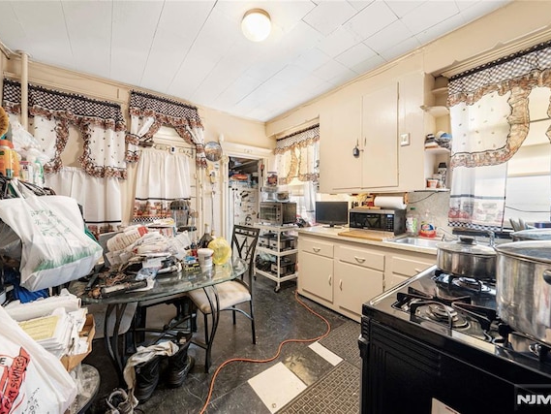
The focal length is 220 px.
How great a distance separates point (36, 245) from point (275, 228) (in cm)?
234

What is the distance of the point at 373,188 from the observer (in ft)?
7.96

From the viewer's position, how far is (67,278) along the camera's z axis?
999mm

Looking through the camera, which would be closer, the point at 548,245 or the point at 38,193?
the point at 548,245

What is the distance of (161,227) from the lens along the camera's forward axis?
5.95 feet

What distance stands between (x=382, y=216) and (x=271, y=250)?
149 cm

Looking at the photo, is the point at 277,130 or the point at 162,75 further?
the point at 277,130

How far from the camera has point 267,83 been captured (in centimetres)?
263

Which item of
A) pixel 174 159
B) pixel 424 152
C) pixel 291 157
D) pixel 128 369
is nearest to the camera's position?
pixel 128 369

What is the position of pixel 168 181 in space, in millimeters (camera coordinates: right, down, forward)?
(-1470, -346, 2897)

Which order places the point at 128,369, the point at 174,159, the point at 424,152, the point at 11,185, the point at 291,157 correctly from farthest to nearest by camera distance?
1. the point at 291,157
2. the point at 174,159
3. the point at 424,152
4. the point at 128,369
5. the point at 11,185

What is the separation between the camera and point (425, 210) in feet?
7.62

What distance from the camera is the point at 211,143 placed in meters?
3.15

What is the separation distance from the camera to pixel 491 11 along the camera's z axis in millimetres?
1710

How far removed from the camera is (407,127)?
2.16 metres

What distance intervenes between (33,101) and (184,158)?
5.07ft

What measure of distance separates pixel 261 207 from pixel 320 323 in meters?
1.76

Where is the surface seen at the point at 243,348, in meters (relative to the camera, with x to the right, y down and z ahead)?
(-0.28, 1.19, 1.81)

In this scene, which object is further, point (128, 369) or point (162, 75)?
point (162, 75)

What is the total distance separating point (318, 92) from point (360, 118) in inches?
30.1

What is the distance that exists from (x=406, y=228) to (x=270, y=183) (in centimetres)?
215

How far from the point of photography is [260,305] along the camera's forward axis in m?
2.54

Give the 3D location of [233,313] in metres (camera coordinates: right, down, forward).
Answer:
(-0.44, 1.11, 2.22)
